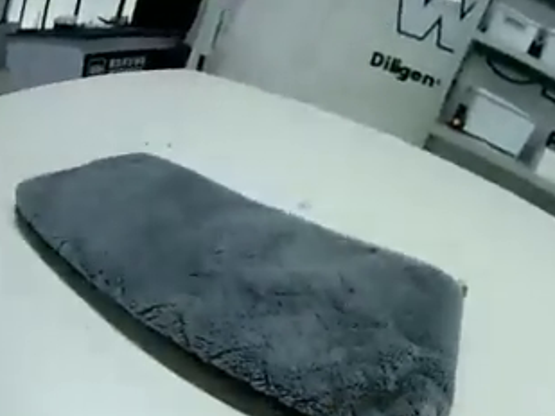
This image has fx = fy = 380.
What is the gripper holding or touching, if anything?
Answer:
Nothing that can be seen.
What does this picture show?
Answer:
A folded, fuzzy grey cloth lies on a white table in a room with shelves and a pale wall or panel with dark lettering in the background.
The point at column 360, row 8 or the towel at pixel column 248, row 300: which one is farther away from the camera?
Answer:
the point at column 360, row 8
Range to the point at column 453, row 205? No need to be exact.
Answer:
Roughly 2 ft.
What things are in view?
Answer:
A folded grey cloth, a white table, a pale panel with dark lettering, shelves with white boxes, and a dark counter or cabinet in the background.
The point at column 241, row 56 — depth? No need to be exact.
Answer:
9 ft, roughly.
